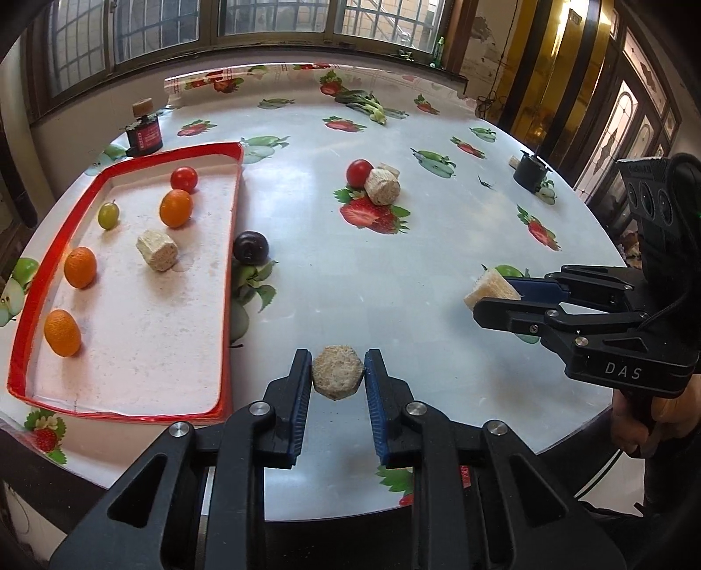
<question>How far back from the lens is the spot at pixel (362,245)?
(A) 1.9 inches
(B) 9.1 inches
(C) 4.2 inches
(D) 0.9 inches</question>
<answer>(B)</answer>
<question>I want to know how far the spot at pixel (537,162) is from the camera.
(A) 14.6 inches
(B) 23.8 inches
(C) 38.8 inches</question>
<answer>(A)</answer>
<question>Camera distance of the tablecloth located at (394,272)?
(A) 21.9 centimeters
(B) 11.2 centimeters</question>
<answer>(A)</answer>
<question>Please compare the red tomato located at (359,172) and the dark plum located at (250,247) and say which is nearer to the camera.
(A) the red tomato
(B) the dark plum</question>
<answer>(B)</answer>
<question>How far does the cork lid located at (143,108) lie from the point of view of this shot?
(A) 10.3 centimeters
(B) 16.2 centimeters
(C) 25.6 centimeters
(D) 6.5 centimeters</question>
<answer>(C)</answer>
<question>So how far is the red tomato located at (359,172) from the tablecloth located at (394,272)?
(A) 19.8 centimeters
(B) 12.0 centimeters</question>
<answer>(B)</answer>
